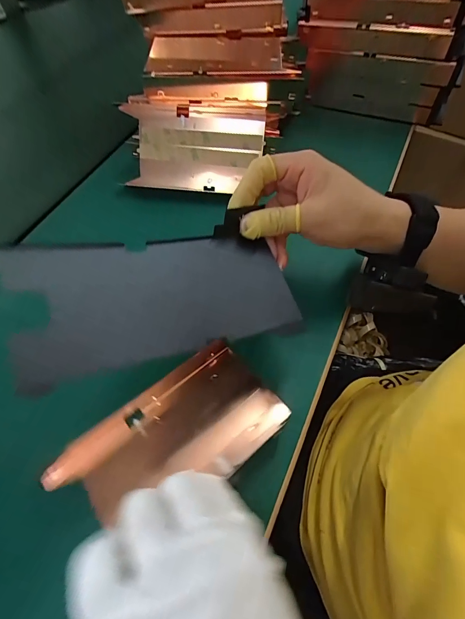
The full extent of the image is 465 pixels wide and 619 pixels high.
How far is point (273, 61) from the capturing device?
404mm

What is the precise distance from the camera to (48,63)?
2.388ft

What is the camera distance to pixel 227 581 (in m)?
0.135

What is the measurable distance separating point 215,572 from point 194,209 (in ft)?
1.078

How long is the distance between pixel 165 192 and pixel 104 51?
592 millimetres

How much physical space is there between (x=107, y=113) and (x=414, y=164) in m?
0.786

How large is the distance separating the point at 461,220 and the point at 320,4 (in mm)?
311

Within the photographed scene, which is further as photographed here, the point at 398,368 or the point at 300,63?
the point at 398,368

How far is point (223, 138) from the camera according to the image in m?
0.368

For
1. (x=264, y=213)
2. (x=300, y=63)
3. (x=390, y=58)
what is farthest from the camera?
(x=300, y=63)

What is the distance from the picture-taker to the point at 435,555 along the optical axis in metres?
0.171

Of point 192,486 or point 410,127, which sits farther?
point 410,127

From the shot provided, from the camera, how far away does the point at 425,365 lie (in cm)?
49.0

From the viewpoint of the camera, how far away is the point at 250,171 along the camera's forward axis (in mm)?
231

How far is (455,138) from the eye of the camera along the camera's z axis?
2.802ft

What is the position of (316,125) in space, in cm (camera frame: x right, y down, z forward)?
(12.0, -26.5, 46.7)

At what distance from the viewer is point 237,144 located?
36.8cm

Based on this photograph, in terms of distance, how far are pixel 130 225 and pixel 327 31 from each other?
32.6 centimetres

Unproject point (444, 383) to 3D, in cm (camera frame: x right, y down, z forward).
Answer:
(12.5, 4.4, 19.3)

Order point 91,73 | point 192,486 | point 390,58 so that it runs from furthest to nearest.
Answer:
point 91,73, point 390,58, point 192,486

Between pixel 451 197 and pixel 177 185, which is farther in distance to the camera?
pixel 451 197

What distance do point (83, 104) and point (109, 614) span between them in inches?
38.69

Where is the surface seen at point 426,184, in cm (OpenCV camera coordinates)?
(50.2, -32.3, 84.2)
